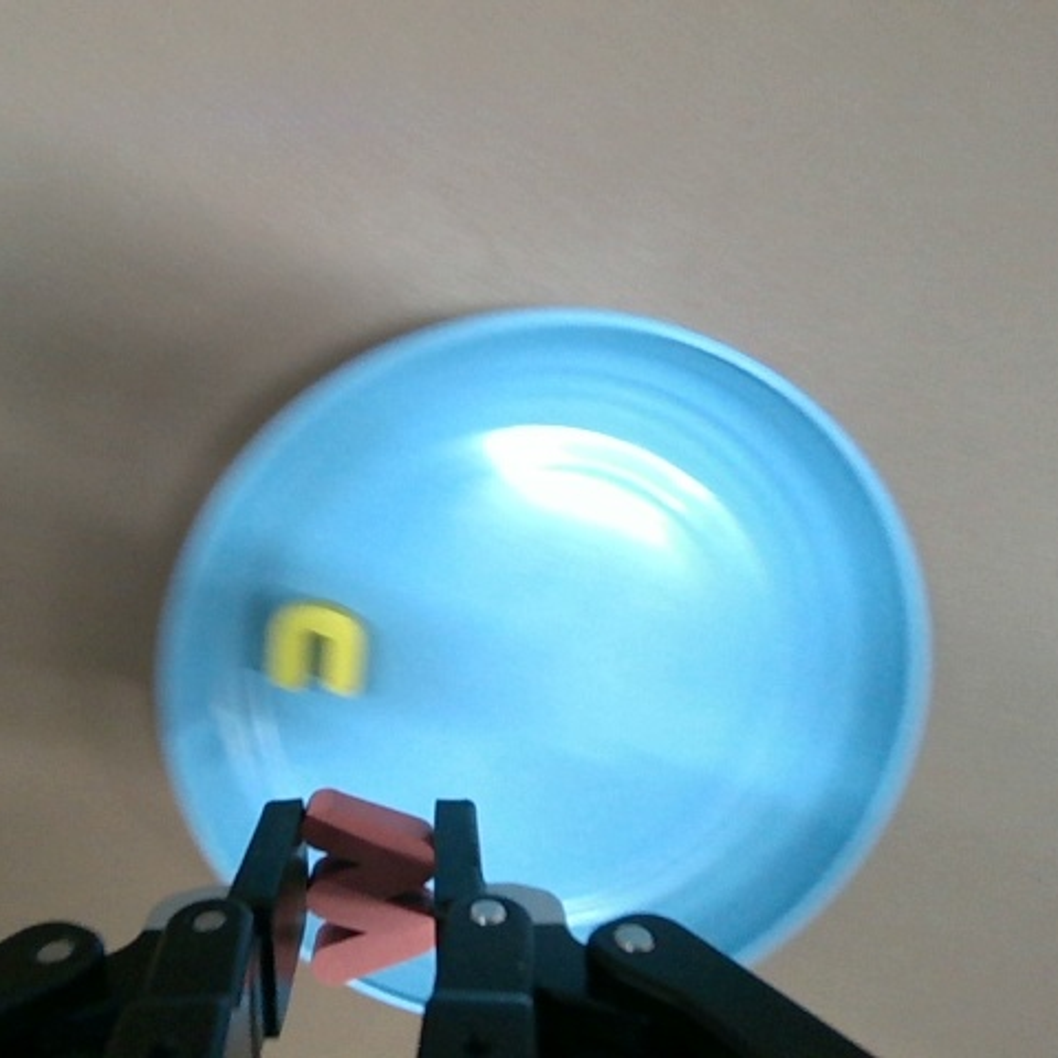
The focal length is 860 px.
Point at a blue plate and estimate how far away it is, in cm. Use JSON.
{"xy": [549, 567], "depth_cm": 23.1}
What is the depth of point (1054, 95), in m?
0.216
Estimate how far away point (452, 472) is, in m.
0.223
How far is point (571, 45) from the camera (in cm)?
20.7
